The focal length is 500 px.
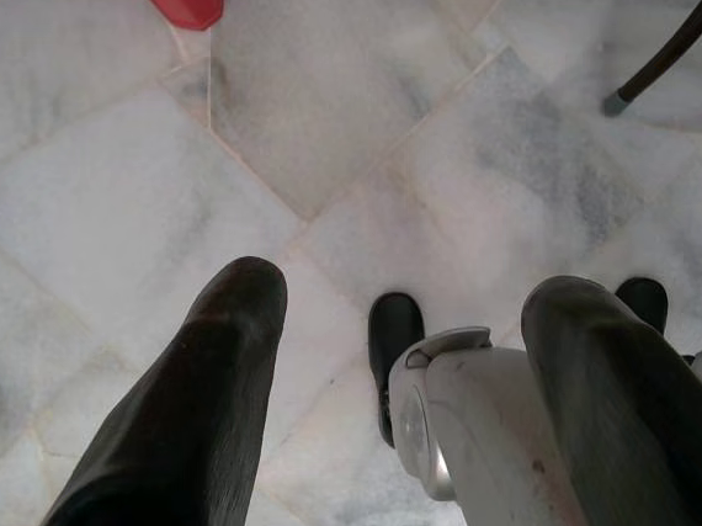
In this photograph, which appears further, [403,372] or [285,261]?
[285,261]

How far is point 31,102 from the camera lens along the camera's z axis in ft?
2.114

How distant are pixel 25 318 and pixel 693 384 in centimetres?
75.3

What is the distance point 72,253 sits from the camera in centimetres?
65.0

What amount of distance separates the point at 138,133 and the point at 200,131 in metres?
0.078

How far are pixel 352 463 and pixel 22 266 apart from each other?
49.1 centimetres

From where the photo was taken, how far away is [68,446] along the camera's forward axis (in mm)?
658

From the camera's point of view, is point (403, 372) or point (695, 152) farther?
point (695, 152)

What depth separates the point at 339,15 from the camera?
0.628 meters

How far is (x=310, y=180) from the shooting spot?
634 millimetres

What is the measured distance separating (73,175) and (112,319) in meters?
0.189

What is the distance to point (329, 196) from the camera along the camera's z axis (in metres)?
0.634

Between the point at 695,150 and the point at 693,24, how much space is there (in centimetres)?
18.8

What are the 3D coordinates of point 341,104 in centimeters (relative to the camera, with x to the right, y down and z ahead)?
(-1.2, -19.9, 63.1)

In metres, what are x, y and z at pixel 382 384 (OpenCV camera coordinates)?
(0.038, 0.149, 0.611)

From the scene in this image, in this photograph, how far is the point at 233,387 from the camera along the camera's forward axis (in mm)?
66

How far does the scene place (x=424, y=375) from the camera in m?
0.289

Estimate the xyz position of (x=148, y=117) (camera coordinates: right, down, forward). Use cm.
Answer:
(-25.3, -18.2, 63.8)

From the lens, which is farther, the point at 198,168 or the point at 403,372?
the point at 198,168

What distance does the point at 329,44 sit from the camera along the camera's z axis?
2.065 feet

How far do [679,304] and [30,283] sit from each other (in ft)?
2.743
